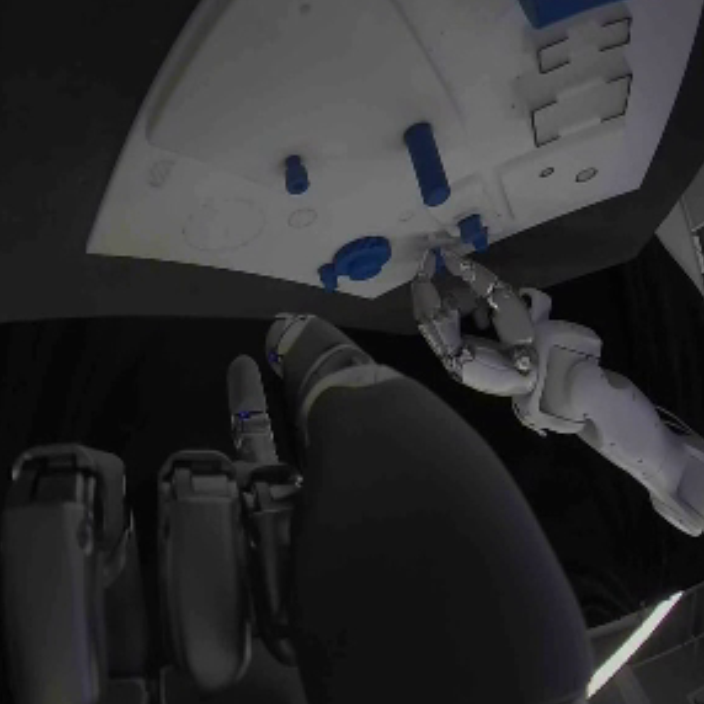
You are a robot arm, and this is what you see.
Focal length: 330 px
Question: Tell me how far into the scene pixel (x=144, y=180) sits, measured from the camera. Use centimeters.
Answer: 16.3

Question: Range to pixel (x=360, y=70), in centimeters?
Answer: 13.5

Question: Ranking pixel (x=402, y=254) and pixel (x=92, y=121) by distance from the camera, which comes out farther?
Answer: pixel (x=402, y=254)

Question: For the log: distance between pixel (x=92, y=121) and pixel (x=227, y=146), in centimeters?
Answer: 7.1

